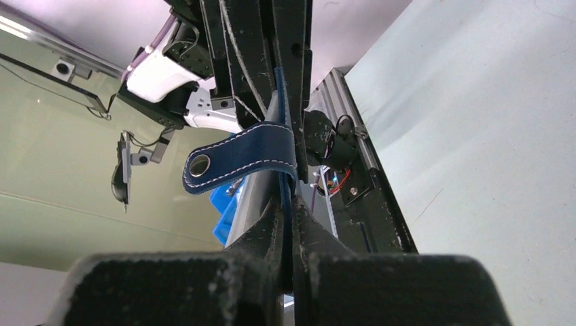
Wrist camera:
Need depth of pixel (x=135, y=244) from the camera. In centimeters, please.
Roughly 160.3 cm.
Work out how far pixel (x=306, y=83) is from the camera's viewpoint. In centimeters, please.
Pixel (x=306, y=83) sits about 23.1 cm away.
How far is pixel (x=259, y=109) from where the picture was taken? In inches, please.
Maybe 8.3 in.
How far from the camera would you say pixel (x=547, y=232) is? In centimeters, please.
Somewhere near 30.0 cm.
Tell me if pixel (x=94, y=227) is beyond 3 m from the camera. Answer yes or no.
No
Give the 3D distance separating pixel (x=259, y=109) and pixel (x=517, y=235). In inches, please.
Close to 12.5 in.
